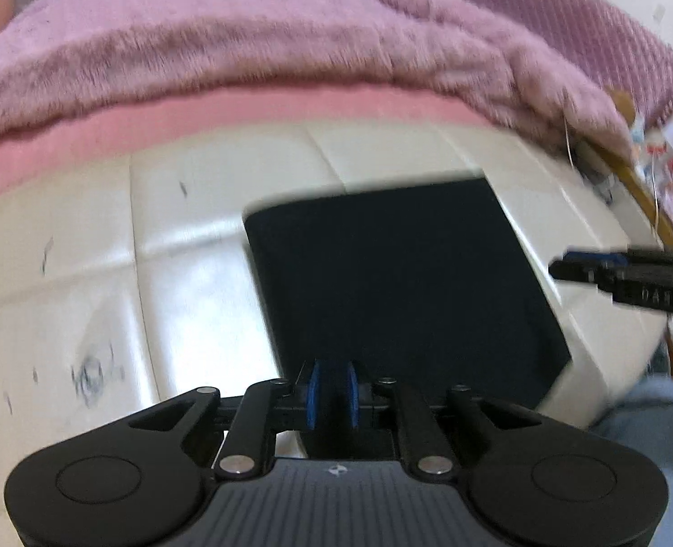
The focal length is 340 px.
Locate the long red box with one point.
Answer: I can't tell, because I don't see any long red box.
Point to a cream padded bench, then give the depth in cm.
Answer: (178, 265), 23.6 cm
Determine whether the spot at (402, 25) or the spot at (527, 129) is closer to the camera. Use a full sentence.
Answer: Weighing the spot at (402, 25) against the spot at (527, 129) for camera distance, the nearer is the spot at (402, 25).
